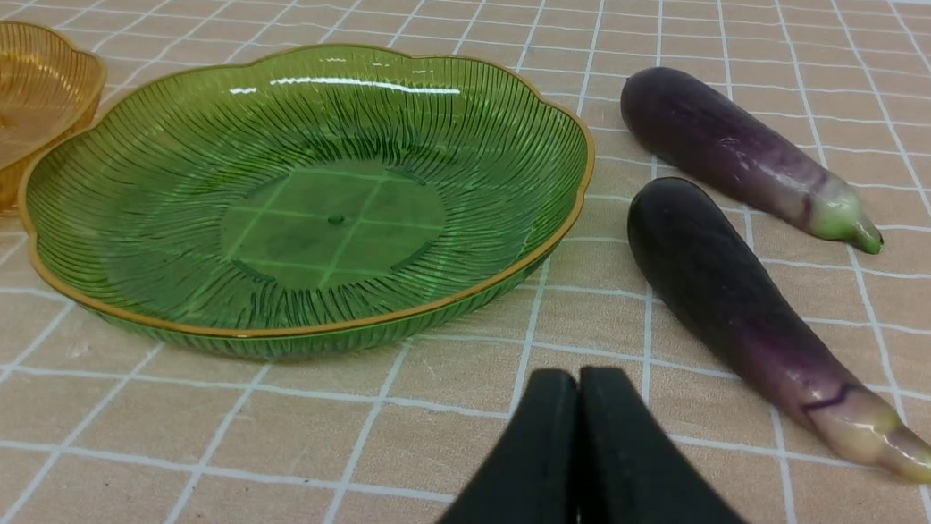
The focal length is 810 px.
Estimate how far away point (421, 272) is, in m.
0.367
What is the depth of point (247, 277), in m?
0.362
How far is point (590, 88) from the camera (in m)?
0.544
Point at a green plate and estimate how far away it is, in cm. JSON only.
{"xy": [99, 239], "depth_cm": 35.9}
